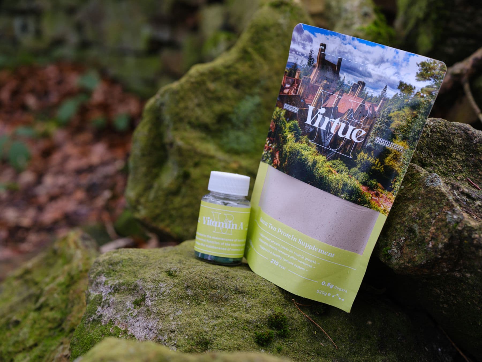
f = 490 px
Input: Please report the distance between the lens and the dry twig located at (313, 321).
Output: 47 centimeters
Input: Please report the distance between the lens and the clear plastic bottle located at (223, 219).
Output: 49 centimeters
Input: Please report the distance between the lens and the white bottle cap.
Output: 50 centimeters
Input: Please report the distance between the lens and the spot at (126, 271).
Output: 49 centimeters
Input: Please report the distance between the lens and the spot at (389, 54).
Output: 44 centimeters
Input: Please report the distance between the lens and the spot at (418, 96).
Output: 43 centimeters
